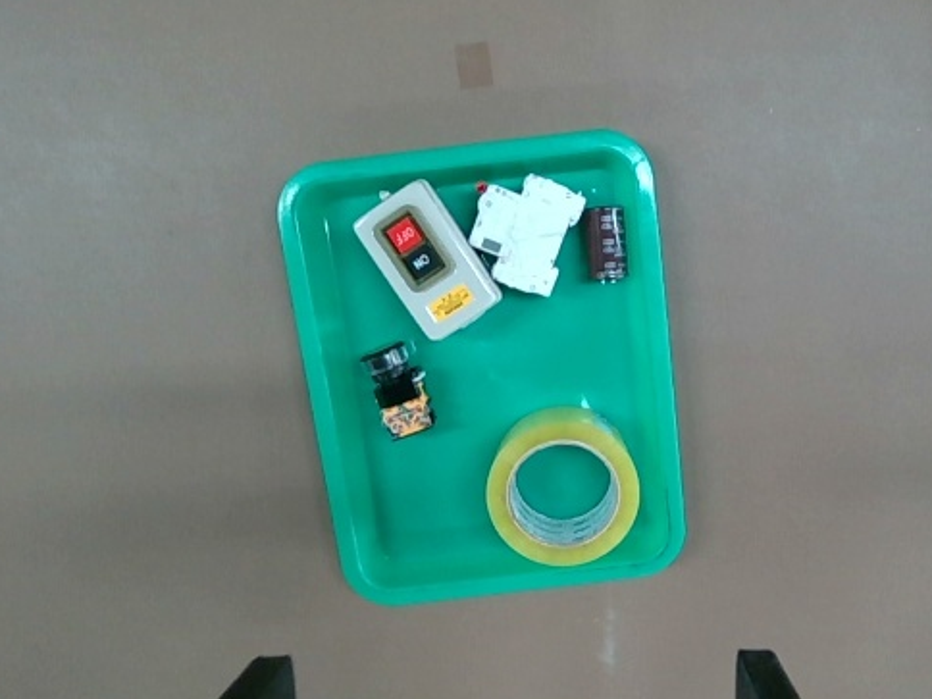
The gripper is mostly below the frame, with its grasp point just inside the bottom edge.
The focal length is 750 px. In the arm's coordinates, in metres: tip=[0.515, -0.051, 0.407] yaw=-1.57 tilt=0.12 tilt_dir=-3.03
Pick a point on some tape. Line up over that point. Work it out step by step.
Tape: at (563, 542)
Where the gripper would land: (545, 354)
Error right in the picture ≈ 0.010 m
Error up in the picture ≈ -0.133 m
Picture right, in the arm's axes = (cos(yaw), sin(yaw)) = (cos(-1.57), sin(-1.57)) = (0.001, -1.000)
Picture up, in the arm's axes = (-sin(yaw), cos(yaw)) = (1.000, 0.001)
Move = error right · picture right + error up · picture up = 0.010 · (0.001, -1.000) + (-0.133) · (1.000, 0.001) = (-0.133, -0.010) m
Target = tip + move = (0.515, -0.051) + (-0.133, -0.010) = (0.382, -0.061) m
Length of the move = √((-0.133)² + (-0.010)²) = 0.133 m
Lined up already (within 0.02 m)? 0.133 ≥ 0.02, so no
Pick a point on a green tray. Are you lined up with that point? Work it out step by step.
Green tray: at (580, 347)
Where the gripper would land: (545, 354)
Error right in the picture ≈ 0.027 m
Error up in the picture ≈ 0.004 m
Picture right, in the arm's axes = (cos(yaw), sin(yaw)) = (cos(-1.57), sin(-1.57)) = (0.001, -1.000)
Picture up, in the arm's axes = (-sin(yaw), cos(yaw)) = (1.000, 0.001)
Move = error right · picture right + error up · picture up = 0.027 · (0.001, -1.000) + 0.004 · (1.000, 0.001) = (0.004, -0.027) m
Target = tip + move = (0.515, -0.051) + (0.004, -0.027) = (0.519, -0.078) m
Length of the move = √(0.004² + (-0.027)²) = 0.027 m
Lined up (within 0.02 m)? 0.027 ≥ 0.02, so no
